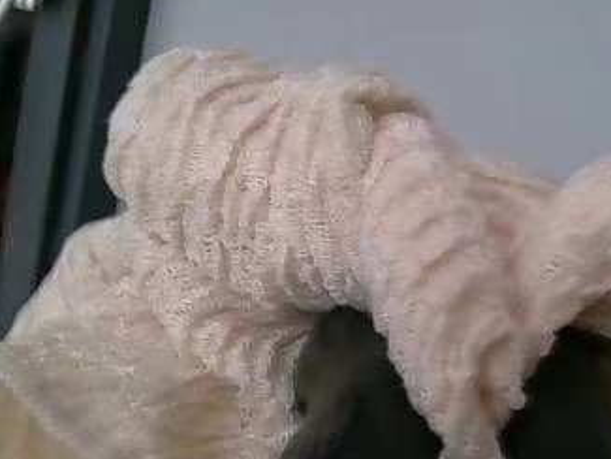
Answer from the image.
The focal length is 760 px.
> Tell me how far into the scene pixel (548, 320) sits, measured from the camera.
approx. 6.4 cm
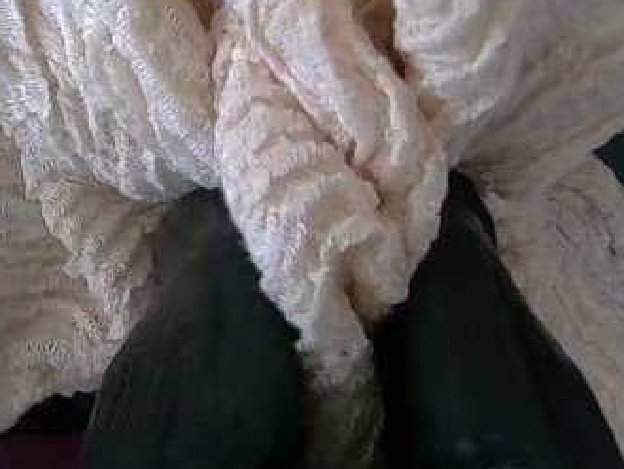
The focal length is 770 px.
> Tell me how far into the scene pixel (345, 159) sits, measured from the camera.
approx. 6.1 cm
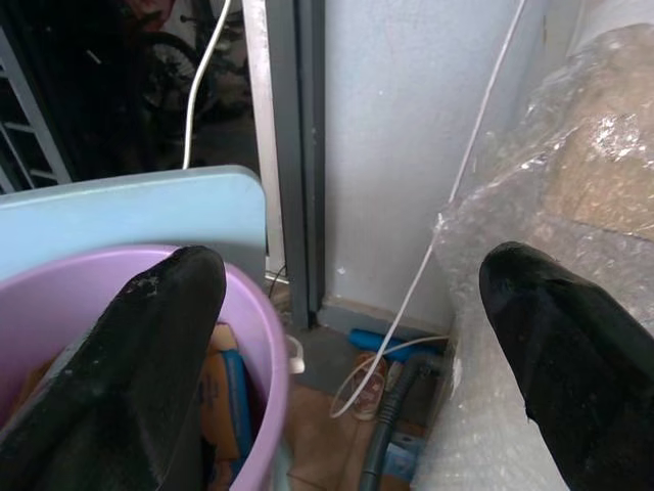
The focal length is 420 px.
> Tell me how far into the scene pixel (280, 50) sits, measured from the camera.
approx. 69.0 cm
